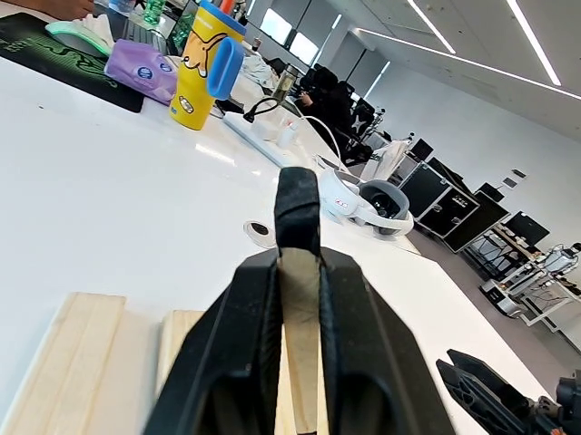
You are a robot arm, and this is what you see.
the spot at pixel 150,192 depth (from camera): 33.4 centimetres
distance from camera to the spot at pixel 307,204: 8.1 centimetres
the spot at pixel 360,294 camera depth: 6.8 centimetres
lens-to-spot at pixel 201,228 distance: 33.8 centimetres
distance between the spot at pixel 139,39 and the spot at pixel 201,228: 79.6 centimetres
measured depth of the spot at pixel 289,152: 74.2 centimetres
camera-to-spot at pixel 317,247 distance: 8.5 centimetres
camera-to-spot at pixel 139,39 distance: 79.2 centimetres
